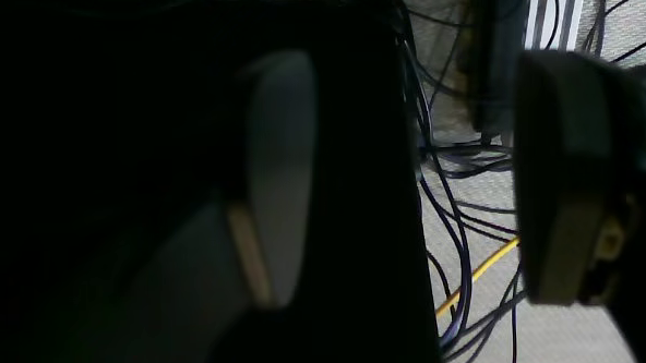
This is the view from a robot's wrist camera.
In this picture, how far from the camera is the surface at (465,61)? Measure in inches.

27.9 in.

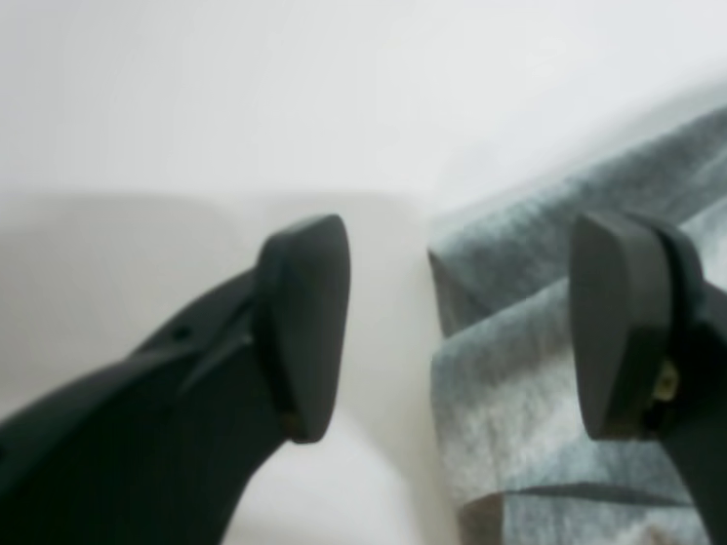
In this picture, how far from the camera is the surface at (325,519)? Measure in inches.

7.5 in.

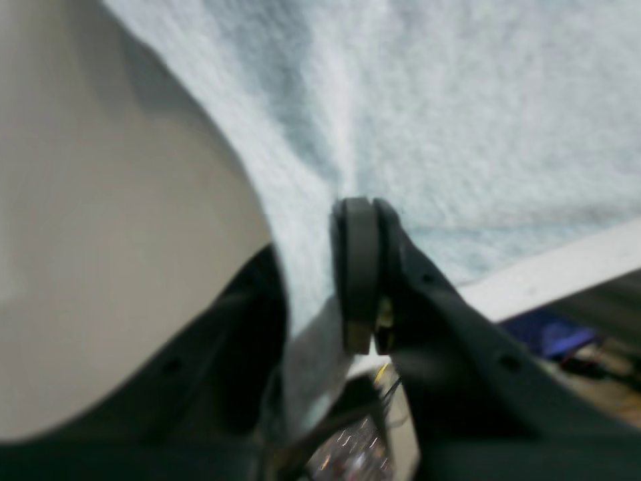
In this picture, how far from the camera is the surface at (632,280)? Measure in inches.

10.5 in.

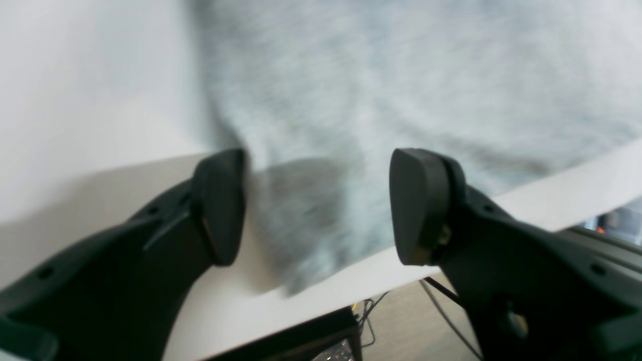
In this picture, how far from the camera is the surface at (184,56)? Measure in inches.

4.2 in.

